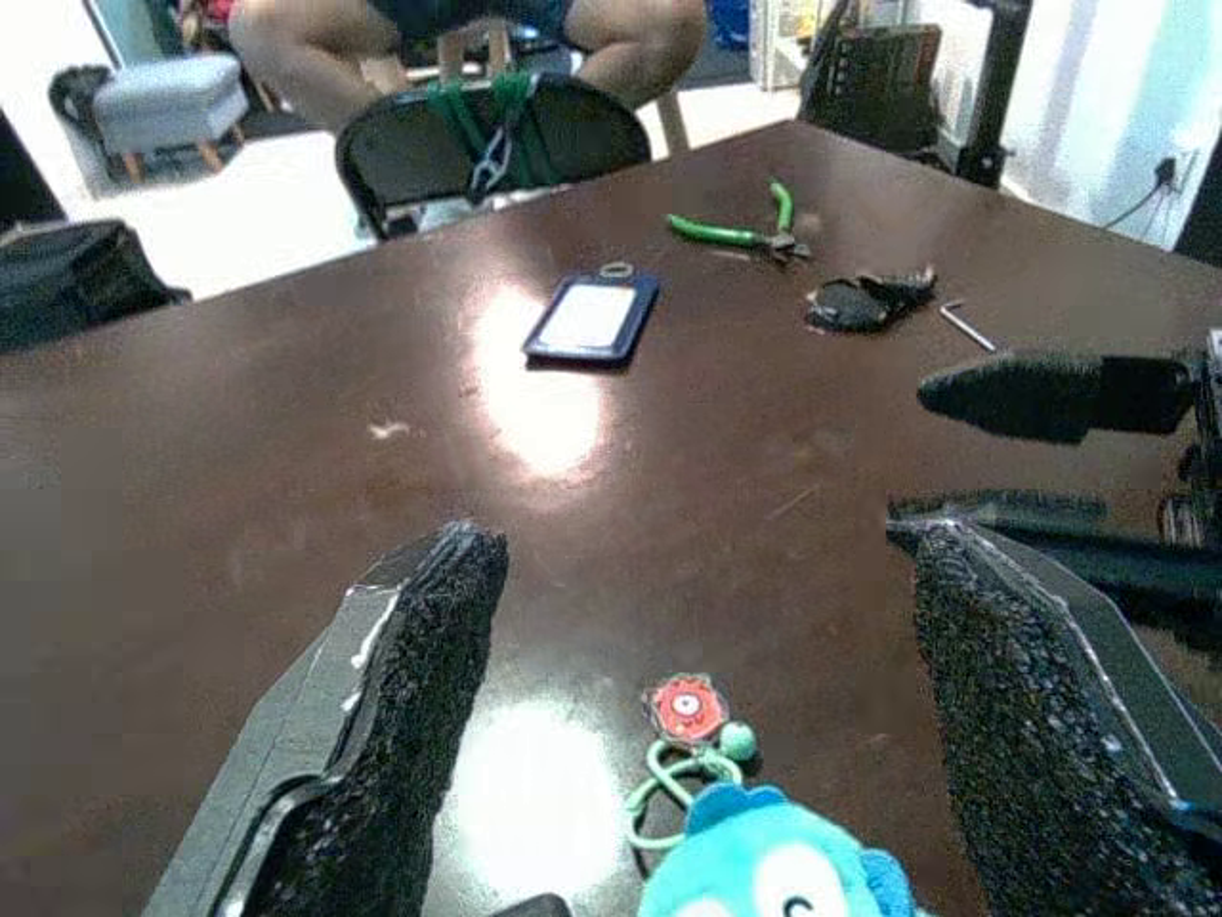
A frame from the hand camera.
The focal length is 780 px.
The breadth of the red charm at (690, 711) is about 2.6 centimeters.
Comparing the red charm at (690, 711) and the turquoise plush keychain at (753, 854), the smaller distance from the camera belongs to the turquoise plush keychain.
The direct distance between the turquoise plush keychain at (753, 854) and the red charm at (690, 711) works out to 6.9 centimeters.
